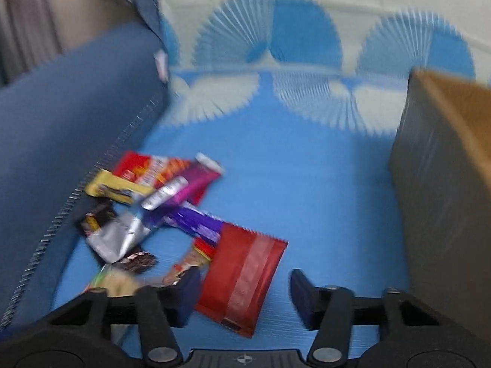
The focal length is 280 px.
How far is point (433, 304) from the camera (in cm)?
16.6
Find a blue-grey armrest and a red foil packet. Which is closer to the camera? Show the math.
Blue-grey armrest: pixel (22, 159), depth ≈ 19.2 cm
Red foil packet: pixel (247, 258), depth ≈ 15.4 cm
Comparison: 15.4 < 19.2
Closer to the camera: red foil packet
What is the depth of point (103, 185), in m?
0.28
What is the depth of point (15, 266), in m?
0.18
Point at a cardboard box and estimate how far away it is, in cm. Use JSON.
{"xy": [469, 166], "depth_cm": 13.7}
